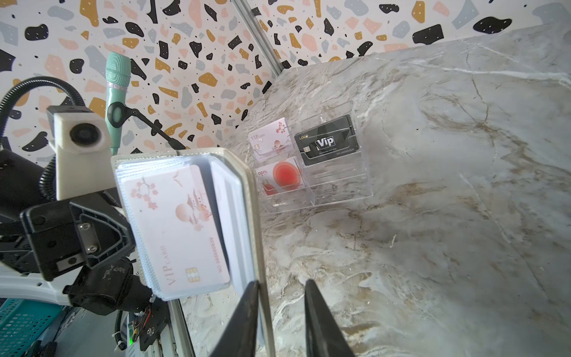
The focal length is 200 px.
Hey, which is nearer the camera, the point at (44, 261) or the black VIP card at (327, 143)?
the point at (44, 261)
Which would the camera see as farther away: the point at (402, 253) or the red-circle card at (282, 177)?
the red-circle card at (282, 177)
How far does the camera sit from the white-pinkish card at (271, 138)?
37.5 cm
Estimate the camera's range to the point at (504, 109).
27.1 cm
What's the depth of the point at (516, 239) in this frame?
19.9 cm
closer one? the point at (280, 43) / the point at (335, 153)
the point at (335, 153)
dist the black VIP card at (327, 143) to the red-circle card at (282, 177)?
9.8 cm
